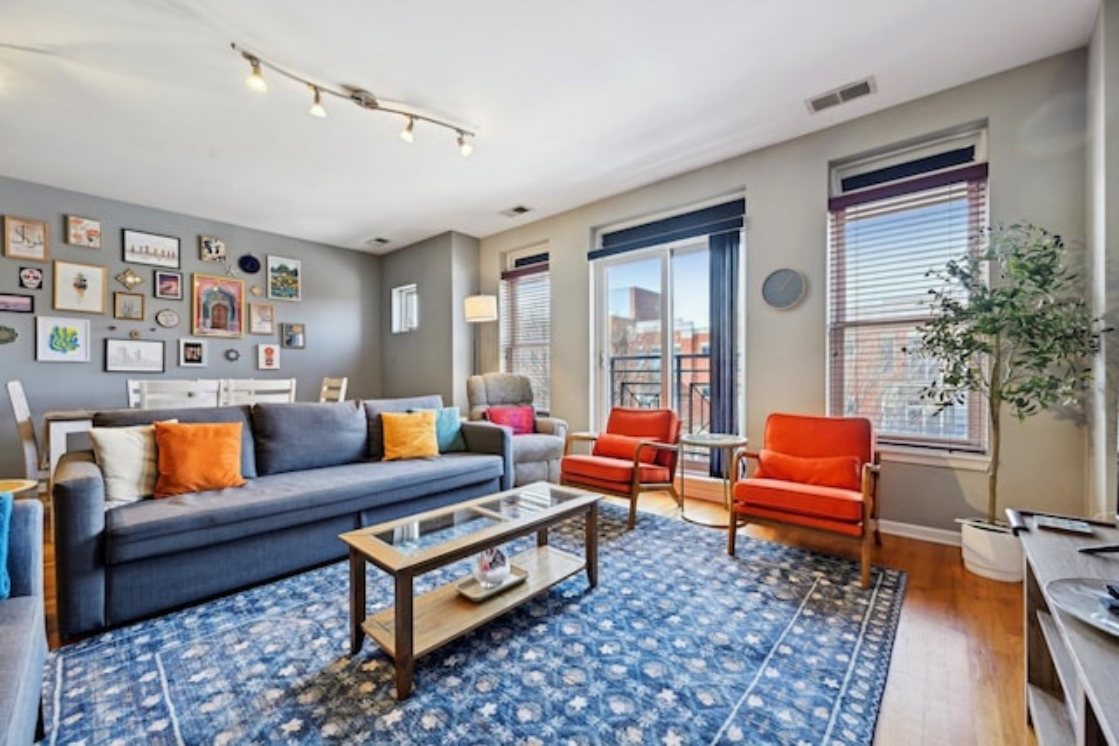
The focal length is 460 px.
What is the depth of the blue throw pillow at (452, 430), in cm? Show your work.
Endpoints: (446, 407), (451, 451)
Physical span ≈ 36.1 cm
Span in pixels = √((451 − 446)² + (451 − 407)²) = 44 px
Distance = focal length × physical span / span in pixels = 460 × 36.1 / 44 = 377.4 cm
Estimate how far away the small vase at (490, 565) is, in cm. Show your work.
Endpoints: (492, 547), (492, 587)
Physical span ≈ 16.8 cm
Span in pixels = 587 − 547 = 40 px
Distance = focal length × physical span / span in pixels = 460 × 16.8 / 40 = 193.2 cm
